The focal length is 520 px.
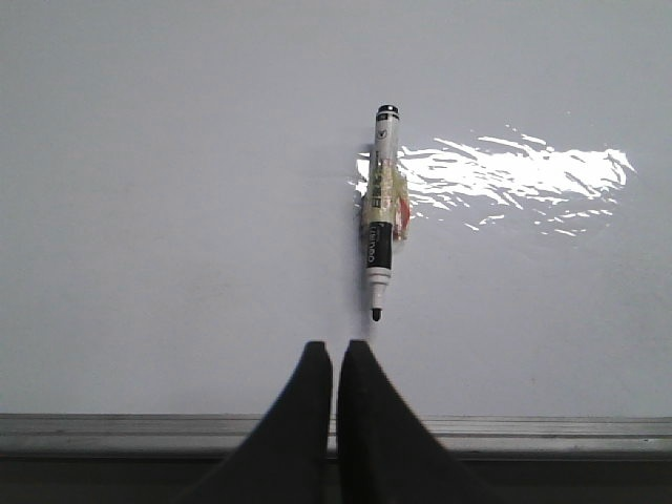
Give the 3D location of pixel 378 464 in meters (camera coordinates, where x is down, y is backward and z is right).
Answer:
(0.031, -0.069, 0.006)

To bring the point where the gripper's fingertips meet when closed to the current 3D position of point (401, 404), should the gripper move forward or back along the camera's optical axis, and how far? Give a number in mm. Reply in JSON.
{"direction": "back", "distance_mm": 30}

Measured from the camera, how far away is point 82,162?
1.108 ft

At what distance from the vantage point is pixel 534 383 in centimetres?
29.5

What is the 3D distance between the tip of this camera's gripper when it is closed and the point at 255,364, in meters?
0.19

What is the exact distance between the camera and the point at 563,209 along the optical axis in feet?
1.11

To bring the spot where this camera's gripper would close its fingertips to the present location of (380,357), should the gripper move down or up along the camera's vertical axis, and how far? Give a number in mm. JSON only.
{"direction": "down", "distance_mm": 40}

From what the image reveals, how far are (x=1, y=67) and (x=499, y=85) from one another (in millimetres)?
349

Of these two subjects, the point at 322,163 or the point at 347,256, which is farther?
the point at 322,163

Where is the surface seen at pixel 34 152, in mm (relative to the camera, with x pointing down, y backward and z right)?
(-51, -339, -196)

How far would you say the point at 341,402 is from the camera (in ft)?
0.32

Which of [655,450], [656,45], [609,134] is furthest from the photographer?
[656,45]

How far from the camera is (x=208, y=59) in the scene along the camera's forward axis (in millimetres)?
372

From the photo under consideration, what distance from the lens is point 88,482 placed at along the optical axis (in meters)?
0.27

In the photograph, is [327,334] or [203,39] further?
[203,39]

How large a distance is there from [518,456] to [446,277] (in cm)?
10.3

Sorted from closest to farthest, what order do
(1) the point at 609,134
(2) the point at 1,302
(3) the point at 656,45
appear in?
1. (2) the point at 1,302
2. (1) the point at 609,134
3. (3) the point at 656,45

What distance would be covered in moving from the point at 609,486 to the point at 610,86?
26.3 centimetres

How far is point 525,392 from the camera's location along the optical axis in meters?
0.29

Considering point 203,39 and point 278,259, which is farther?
point 203,39

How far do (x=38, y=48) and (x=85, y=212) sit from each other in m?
0.14

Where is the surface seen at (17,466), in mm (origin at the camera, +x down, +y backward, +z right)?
(122, -269, -165)

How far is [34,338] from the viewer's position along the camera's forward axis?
0.29 m

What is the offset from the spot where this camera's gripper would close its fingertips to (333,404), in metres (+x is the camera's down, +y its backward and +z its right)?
(0.054, -0.143, -0.001)

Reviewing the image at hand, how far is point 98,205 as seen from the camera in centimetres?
32.7

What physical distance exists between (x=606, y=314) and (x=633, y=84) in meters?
0.18

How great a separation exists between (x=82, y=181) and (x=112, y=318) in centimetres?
9.4
